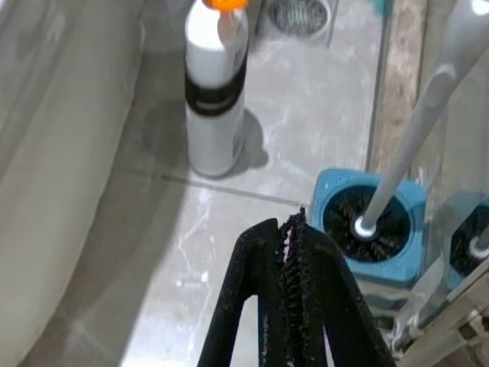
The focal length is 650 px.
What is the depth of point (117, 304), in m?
0.69
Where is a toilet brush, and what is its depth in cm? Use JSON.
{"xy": [370, 206], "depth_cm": 53.3}
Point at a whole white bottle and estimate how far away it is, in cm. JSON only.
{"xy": [214, 19], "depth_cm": 52.7}
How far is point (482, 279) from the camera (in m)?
0.41
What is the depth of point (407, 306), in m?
0.57
